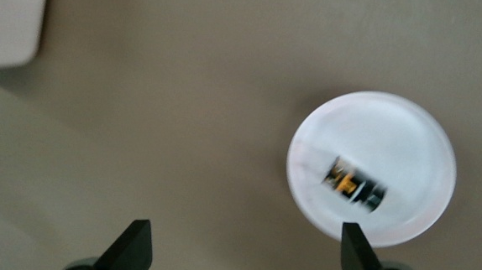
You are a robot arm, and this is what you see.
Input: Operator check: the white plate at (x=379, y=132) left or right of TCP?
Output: right
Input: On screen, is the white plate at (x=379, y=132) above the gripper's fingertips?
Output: yes
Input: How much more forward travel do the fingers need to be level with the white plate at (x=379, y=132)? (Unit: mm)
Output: 215 mm
